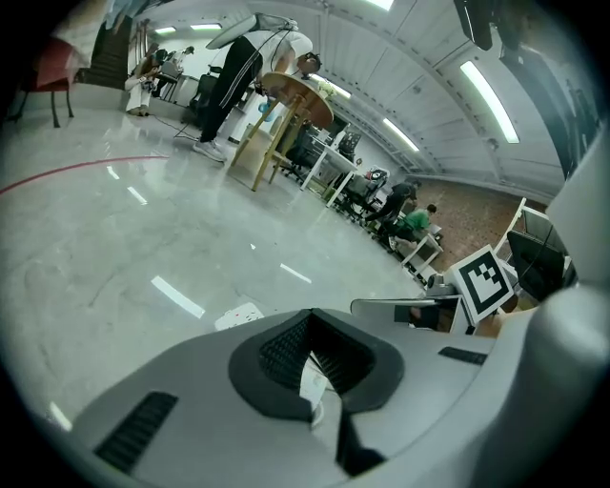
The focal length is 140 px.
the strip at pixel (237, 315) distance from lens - 22.4 cm.
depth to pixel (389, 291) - 88.2 cm.
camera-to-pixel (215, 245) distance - 35.7 cm.
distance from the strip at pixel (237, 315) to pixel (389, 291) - 97.6 cm.
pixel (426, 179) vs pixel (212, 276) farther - Pixel (426, 179).
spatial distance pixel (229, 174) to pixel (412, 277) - 275.0 cm.
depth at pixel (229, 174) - 86.8 cm.
